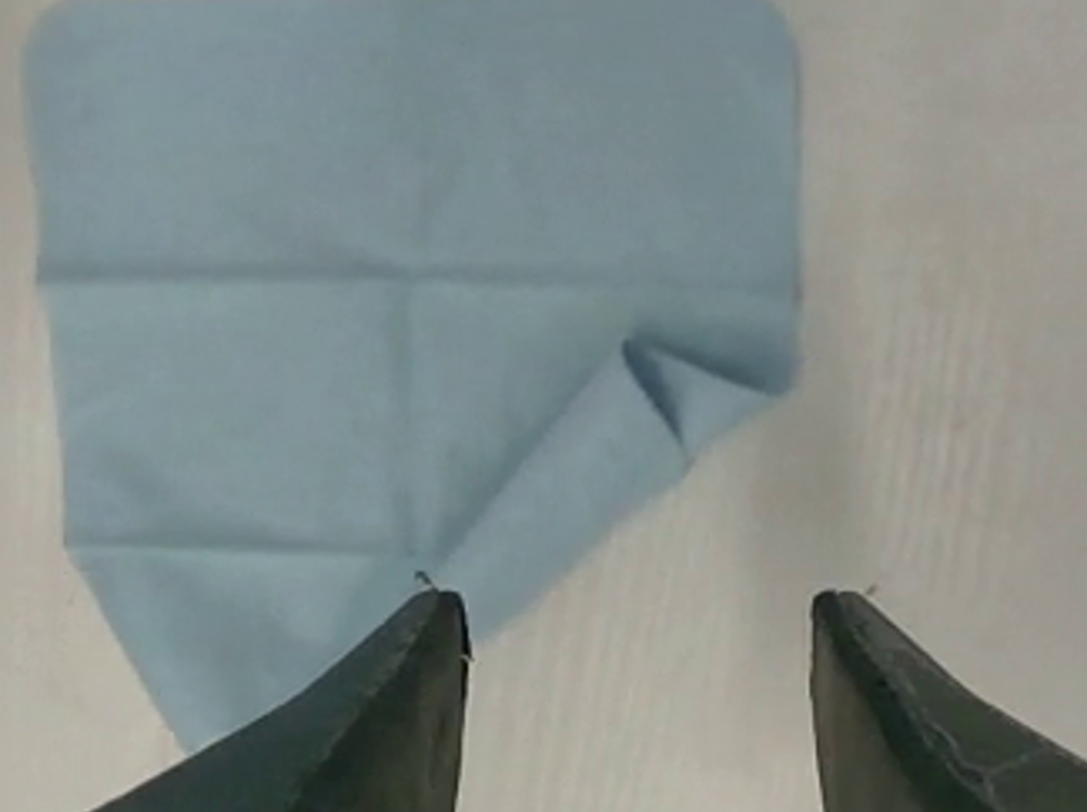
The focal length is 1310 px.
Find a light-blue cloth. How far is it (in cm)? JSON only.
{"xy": [423, 272], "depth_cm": 23.1}
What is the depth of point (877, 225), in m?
0.224
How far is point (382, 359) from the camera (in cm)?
23.4
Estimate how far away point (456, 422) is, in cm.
23.6
